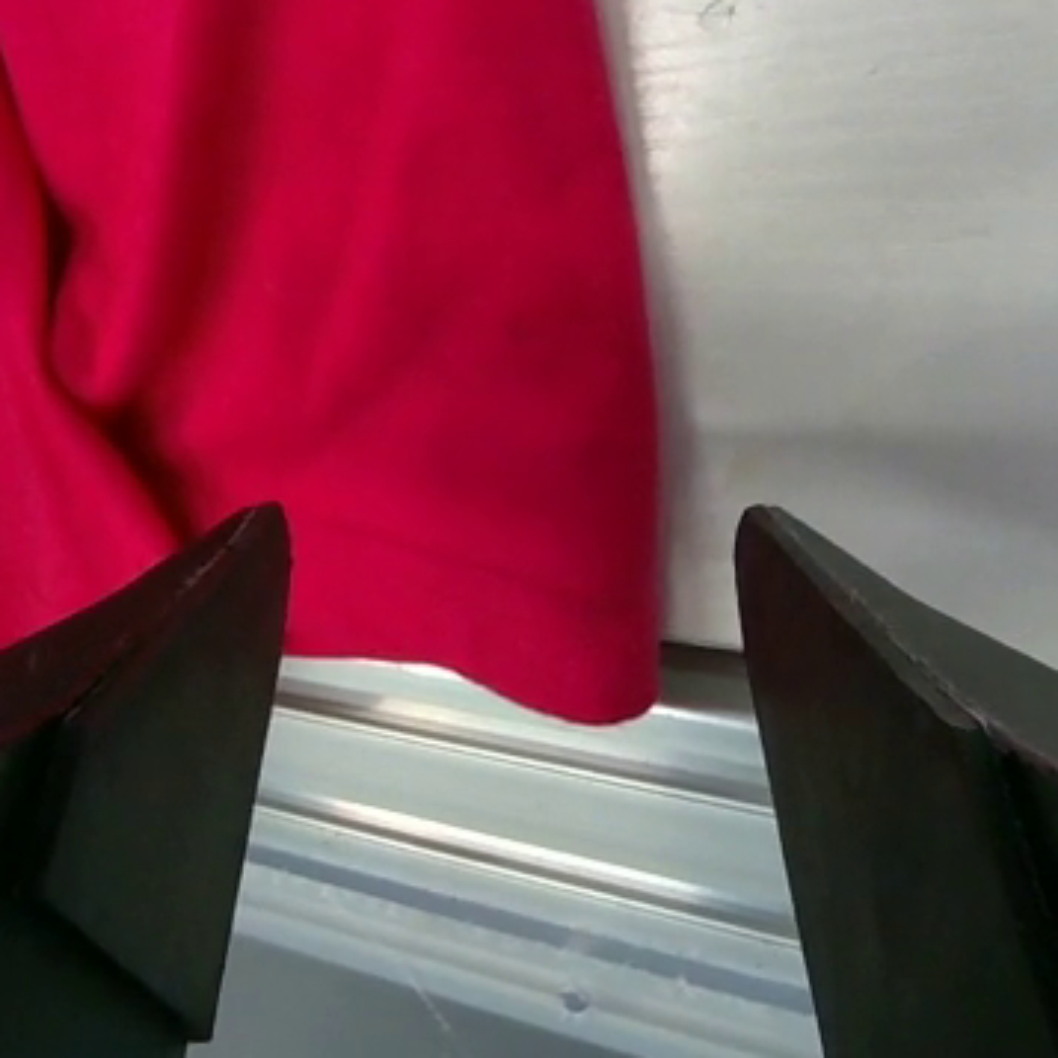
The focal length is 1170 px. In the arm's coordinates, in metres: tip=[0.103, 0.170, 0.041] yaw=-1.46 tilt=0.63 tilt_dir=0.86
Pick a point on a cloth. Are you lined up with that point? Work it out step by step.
Cloth: pixel (99, 48)
Spot straight below the gripper: (597, 445)
Error right in the image ≈ -0.086 m
Error up in the image ≈ 0.053 m
Image right, in the arm's axes = (cos(yaw), sin(yaw)) = (cos(-1.46), sin(-1.46)) = (0.111, -0.994)
Image up, in the arm's axes = (-sin(yaw), cos(yaw)) = (0.994, 0.111)
Move = error right × image right + error up × image up = -0.086 × (0.111, -0.994) + 0.053 × (0.994, 0.111) = (0.043, 0.091) m
Target = tip + move = (0.103, 0.170) + (0.043, 0.091) = (0.146, 0.261) m
Distance to move = √(0.043² + 0.091²) = 0.101 m
Lined up (within 0.02 m)? 0.101 ≥ 0.02, so no
